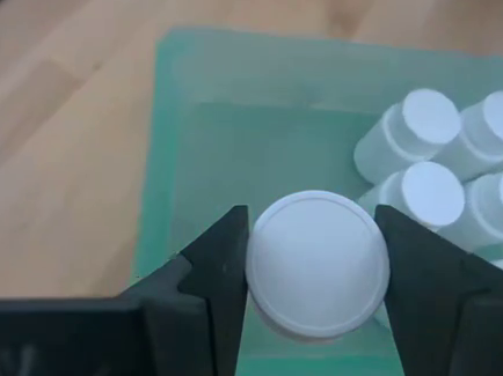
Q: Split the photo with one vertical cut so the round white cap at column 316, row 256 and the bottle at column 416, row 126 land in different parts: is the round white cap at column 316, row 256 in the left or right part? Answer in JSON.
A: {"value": "left"}
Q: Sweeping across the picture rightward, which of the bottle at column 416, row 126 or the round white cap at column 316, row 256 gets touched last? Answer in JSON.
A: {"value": "the bottle"}
